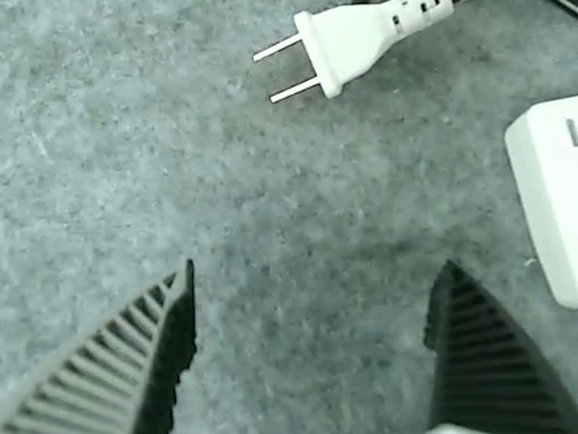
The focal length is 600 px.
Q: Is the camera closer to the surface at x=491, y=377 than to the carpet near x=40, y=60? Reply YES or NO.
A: YES.
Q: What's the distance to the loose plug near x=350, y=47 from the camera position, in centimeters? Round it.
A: 16 centimeters from the camera.
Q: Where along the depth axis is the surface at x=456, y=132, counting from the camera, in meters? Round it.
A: Close to 0.17 meters.
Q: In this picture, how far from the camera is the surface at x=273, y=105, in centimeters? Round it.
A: 17 centimeters, roughly.
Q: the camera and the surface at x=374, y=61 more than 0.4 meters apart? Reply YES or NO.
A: NO.
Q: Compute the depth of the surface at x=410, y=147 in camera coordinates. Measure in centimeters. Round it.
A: Estimated at 17 centimeters.
